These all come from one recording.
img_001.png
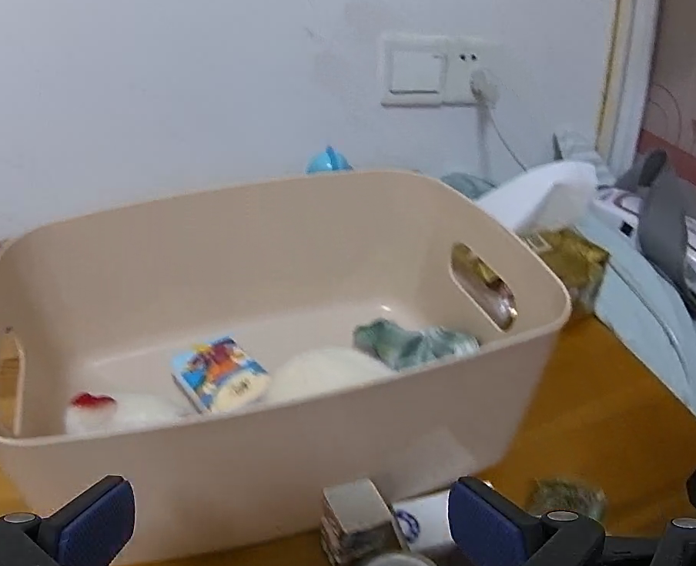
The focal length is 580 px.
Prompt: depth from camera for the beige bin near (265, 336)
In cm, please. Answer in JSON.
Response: {"answer_cm": 41.4}

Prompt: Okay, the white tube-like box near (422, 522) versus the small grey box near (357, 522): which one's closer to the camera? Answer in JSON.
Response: {"answer": "small grey box"}

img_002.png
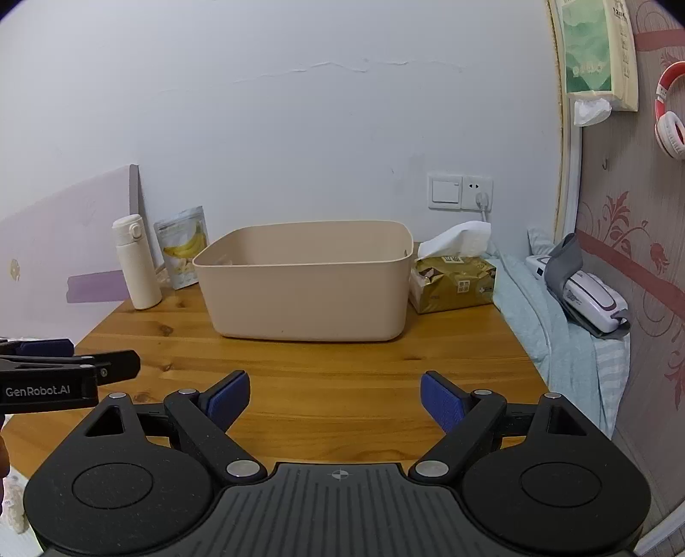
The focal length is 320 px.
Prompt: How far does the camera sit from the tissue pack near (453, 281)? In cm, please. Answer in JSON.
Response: {"answer_cm": 44.6}

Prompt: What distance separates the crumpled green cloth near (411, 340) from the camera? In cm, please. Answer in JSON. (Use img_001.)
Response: {"answer_cm": 34.7}

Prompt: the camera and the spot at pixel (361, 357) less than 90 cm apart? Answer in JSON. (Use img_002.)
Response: {"answer": true}

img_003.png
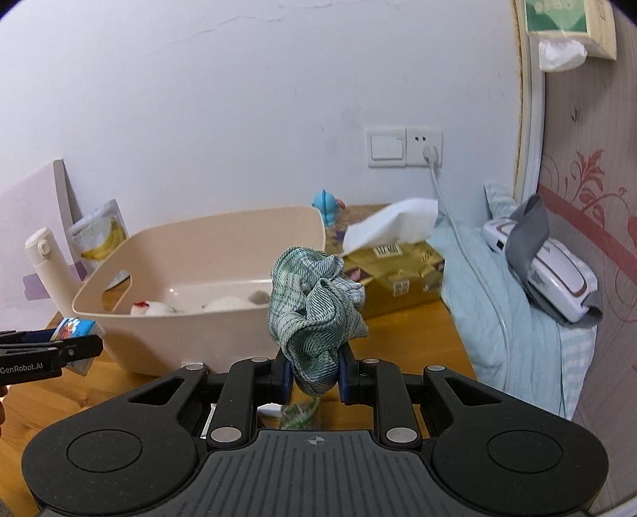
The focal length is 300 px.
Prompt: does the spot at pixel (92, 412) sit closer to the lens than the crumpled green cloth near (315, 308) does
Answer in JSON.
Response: {"answer": true}

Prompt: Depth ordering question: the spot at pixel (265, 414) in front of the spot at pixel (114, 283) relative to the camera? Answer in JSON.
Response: {"answer": true}

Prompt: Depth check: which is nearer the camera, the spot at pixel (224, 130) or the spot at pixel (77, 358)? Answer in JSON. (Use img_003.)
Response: {"answer": "spot at pixel (77, 358)"}

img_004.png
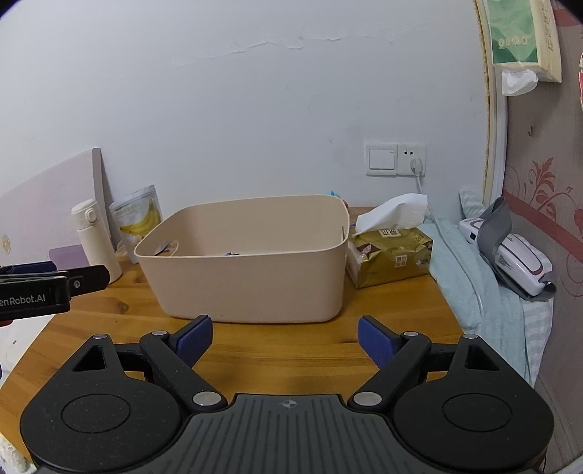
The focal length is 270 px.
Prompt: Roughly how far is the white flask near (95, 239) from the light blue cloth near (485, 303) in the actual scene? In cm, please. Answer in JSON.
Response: {"answer_cm": 73.4}

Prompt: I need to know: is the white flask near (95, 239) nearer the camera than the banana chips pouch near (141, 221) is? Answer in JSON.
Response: {"answer": true}

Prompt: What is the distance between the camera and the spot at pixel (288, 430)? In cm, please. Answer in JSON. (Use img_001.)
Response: {"answer_cm": 21.6}

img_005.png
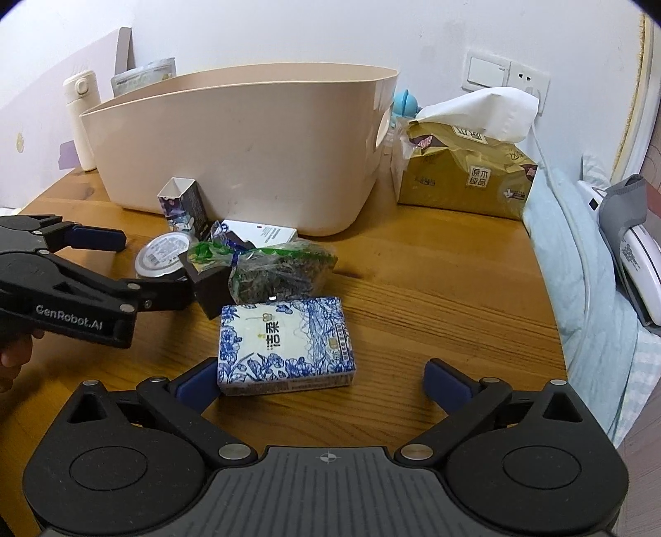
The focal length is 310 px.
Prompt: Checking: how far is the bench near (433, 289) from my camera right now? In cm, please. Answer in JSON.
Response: {"answer_cm": 19.6}

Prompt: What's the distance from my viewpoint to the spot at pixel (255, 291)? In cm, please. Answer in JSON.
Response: {"answer_cm": 15.7}

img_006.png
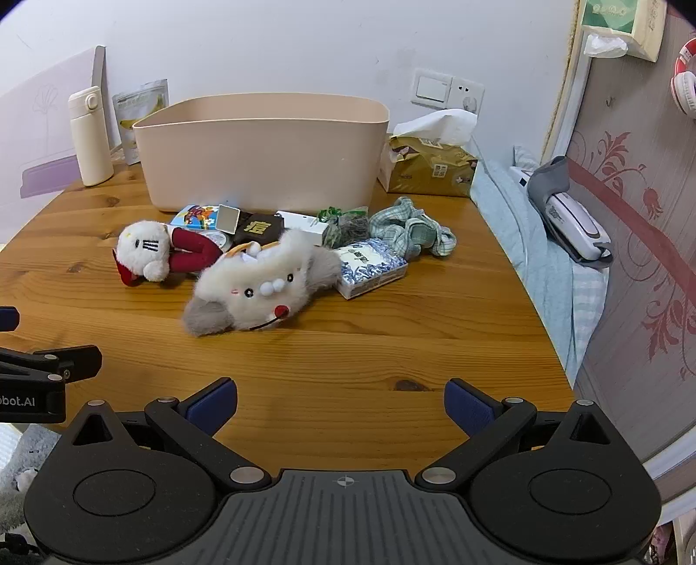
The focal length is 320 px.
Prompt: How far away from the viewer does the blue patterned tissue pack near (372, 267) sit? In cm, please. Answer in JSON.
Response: {"answer_cm": 26.5}

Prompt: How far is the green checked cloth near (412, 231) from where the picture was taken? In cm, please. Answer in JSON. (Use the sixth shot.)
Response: {"answer_cm": 28.9}

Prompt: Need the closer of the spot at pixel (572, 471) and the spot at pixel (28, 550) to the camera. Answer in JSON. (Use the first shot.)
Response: {"answer": "spot at pixel (28, 550)"}

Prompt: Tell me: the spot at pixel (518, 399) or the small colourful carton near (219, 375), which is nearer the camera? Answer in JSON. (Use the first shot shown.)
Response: {"answer": "spot at pixel (518, 399)"}

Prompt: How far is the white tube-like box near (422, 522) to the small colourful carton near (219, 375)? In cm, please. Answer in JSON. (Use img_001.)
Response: {"answer_cm": 15.5}

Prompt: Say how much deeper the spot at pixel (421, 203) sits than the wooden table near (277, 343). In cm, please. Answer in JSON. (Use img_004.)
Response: {"answer_cm": 5.6}

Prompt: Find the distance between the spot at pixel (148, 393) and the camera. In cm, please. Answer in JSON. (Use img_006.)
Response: {"answer_cm": 18.3}

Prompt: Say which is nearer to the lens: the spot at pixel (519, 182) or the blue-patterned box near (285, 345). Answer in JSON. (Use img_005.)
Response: {"answer": "blue-patterned box near (285, 345)"}

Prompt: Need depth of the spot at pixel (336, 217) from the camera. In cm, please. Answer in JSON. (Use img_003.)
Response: {"answer_cm": 58.5}

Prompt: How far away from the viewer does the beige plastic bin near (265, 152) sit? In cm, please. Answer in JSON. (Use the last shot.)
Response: {"answer_cm": 29.3}

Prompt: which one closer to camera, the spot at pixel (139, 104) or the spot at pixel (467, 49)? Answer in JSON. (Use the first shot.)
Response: {"answer": "spot at pixel (139, 104)"}

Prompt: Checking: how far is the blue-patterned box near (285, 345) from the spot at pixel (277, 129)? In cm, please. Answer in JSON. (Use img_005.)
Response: {"answer_cm": 12.0}

